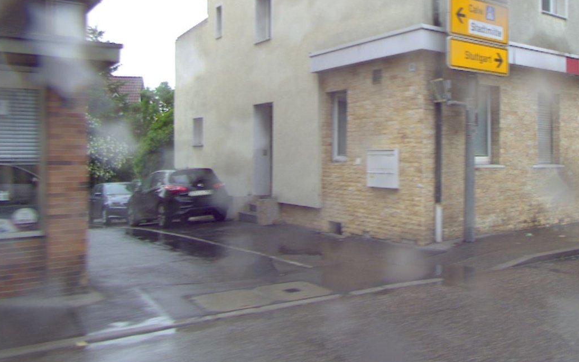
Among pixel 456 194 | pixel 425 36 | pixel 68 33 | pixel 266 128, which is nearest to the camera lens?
pixel 68 33

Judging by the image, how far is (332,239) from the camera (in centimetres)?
1166

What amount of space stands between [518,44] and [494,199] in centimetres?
289

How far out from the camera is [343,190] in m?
11.2

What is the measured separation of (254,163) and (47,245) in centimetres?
851

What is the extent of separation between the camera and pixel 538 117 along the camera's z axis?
1141 cm

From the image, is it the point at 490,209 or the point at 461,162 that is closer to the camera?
the point at 461,162

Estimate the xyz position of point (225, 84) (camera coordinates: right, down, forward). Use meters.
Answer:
(-1.79, -2.64, 15.74)

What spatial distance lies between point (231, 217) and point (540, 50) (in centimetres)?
822

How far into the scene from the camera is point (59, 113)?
628cm

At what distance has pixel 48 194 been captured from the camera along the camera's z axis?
6.28 metres

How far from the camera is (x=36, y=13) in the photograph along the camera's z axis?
7.23 meters

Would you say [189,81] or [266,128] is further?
[189,81]

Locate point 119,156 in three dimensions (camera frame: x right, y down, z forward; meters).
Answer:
(-10.70, -1.56, 36.35)

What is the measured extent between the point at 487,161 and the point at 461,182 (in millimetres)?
1123

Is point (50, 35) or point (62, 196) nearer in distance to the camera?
point (50, 35)

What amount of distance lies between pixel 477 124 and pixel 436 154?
6.32ft

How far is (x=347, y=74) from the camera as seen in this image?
1093 cm

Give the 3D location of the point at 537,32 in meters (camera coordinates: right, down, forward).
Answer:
(5.11, -2.93, 10.77)

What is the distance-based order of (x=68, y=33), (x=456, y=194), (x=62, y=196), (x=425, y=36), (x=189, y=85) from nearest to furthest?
(x=68, y=33) → (x=62, y=196) → (x=425, y=36) → (x=456, y=194) → (x=189, y=85)

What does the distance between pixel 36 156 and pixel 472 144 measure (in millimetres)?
6539

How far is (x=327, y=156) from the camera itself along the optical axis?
11.7 meters

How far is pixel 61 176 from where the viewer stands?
6314 millimetres
